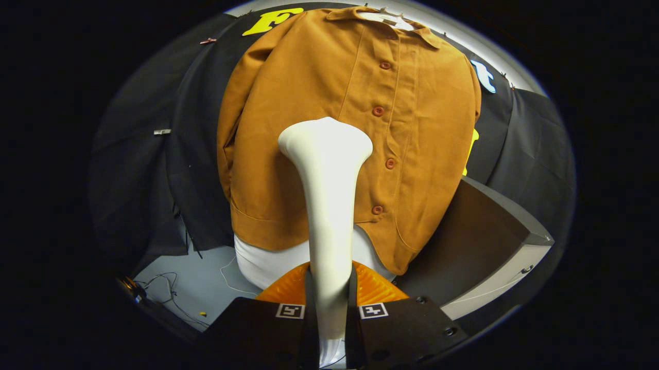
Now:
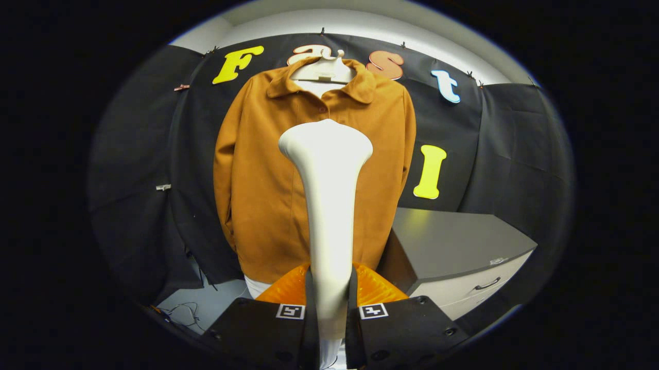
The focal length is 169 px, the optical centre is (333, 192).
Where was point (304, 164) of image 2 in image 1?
moved
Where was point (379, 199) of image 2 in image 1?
[449, 141]
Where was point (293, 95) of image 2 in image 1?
[358, 22]
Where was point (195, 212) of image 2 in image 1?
[192, 163]
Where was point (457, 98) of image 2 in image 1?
[493, 89]
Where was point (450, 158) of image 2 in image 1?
[481, 141]
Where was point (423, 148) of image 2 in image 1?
hidden
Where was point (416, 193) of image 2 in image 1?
hidden
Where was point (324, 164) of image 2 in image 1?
moved
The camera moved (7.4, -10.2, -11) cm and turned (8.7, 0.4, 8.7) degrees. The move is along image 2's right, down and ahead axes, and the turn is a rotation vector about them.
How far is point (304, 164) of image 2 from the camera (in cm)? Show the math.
Same point in image 1: it moved, so can't triangulate
Estimated depth ≈ 12.6 cm
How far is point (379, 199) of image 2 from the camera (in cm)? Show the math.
Same point in image 1: (449, 141)
Lens distortion: too large to triangulate
Estimated depth ≈ 32.8 cm
